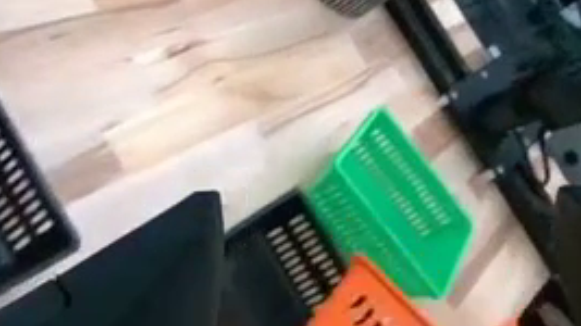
[request] Estimate depth: the point at (249,194). (Unit: centimeters) No need to be exact.
[reply] Looks like 60cm.
[request] Estimate depth: the point at (9,294). (Unit: centimeters) No need to be exact.
[reply] Looks like 43cm.
[request] Estimate depth: the point at (53,301). (Unit: centimeters) No need to be exact.
[reply] Looks like 7cm.
[request] Estimate depth: the point at (423,233). (Unit: centimeters) No need to be exact.
[reply] Looks like 69cm.
[request] Estimate depth: the point at (260,198). (Unit: centimeters) No need to be exact.
[reply] Looks like 61cm.
